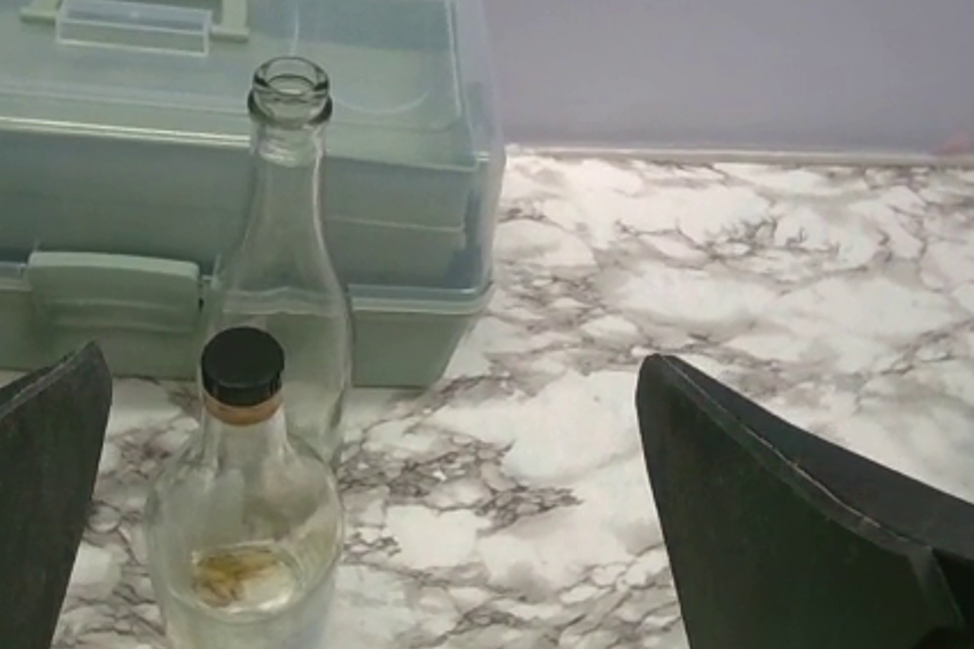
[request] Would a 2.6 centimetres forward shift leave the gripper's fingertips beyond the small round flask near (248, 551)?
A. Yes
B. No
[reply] B.
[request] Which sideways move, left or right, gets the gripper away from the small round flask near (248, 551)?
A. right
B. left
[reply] A.
